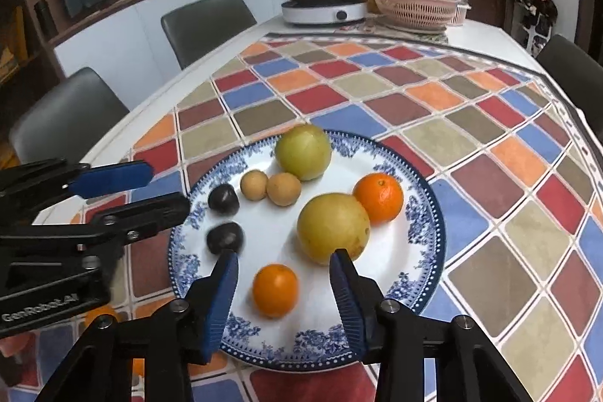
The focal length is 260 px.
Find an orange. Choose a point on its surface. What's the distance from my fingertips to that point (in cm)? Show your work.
Where the fingertips would meet: pixel (285, 257), depth ≈ 12.9 cm
Orange: pixel (275, 291), depth ≈ 14.5 cm
Ahead = object depth - fingertip depth = 14.5 - 12.9 = 1.6 cm
Right of the fingertips ≈ -0.6 cm
Down from the fingertips ≈ 2.5 cm
Total distance = √(ahead² + right² + down²) = √(1.6² + (-0.6)² + 2.5²) = 3.0 cm
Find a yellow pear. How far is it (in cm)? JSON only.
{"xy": [333, 226], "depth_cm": 15.6}
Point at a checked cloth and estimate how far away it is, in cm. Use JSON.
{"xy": [365, 96], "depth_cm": 33.2}
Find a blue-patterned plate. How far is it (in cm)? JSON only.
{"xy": [430, 233], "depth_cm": 17.1}
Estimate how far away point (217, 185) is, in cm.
24.5
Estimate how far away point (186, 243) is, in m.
0.204
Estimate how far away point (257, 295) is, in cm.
14.8
